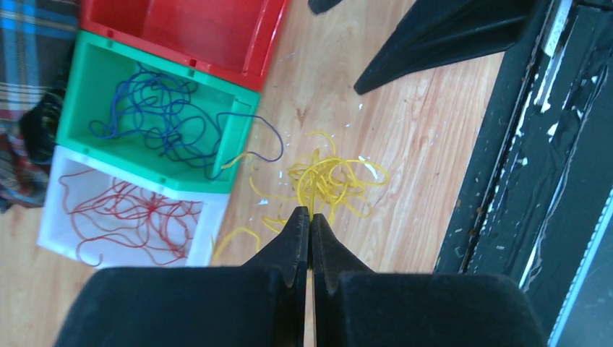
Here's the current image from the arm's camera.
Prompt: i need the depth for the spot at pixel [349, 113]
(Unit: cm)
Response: Estimated at 36.6 cm.

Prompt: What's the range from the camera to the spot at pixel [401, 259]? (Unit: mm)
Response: About 387 mm from the camera.

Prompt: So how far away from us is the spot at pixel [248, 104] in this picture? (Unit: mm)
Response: 337 mm from the camera.

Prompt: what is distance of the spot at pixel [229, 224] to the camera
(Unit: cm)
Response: Its depth is about 40.4 cm.

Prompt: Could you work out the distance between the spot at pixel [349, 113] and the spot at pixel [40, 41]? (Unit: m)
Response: That's roughly 0.301 m.

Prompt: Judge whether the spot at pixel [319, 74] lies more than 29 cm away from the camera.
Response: yes

